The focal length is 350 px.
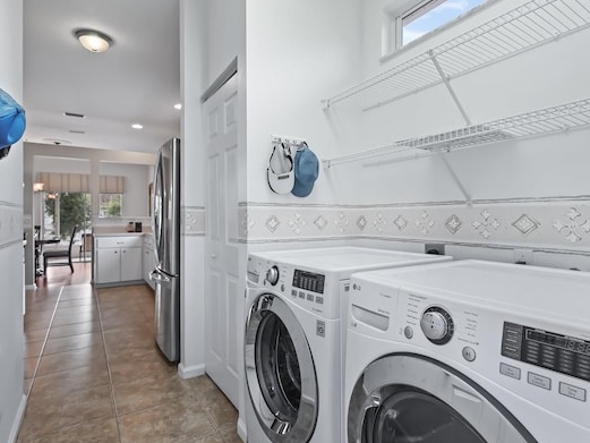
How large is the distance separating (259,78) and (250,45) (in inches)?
6.6

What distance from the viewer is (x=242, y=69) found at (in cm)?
180

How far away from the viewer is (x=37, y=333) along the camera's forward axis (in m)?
3.46

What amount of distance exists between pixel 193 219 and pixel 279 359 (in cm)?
133

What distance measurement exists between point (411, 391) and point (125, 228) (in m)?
8.03

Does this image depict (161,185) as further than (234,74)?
Yes

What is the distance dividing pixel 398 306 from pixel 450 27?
147cm

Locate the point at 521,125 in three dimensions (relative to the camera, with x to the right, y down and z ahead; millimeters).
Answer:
(847, -360, 1258)

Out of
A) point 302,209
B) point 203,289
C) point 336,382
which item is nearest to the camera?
point 336,382

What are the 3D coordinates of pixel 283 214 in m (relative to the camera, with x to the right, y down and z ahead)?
(-0.06, -0.04, 1.89)

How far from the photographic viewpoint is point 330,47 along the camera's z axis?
2.03m

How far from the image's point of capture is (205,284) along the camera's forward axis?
8.28ft

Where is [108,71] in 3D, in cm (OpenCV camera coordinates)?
(-210, -169, 393)

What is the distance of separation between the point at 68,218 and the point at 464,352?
10533 millimetres

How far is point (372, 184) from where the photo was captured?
208cm

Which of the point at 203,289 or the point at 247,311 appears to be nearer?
the point at 247,311

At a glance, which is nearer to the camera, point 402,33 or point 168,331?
point 402,33

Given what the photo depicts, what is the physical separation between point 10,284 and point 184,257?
944mm

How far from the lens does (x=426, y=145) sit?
4.92 feet

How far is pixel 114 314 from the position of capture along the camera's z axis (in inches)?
162

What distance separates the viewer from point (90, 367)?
2697 millimetres

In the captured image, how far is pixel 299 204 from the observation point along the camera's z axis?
6.35 ft

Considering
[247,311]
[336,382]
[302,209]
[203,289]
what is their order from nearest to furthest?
1. [336,382]
2. [247,311]
3. [302,209]
4. [203,289]
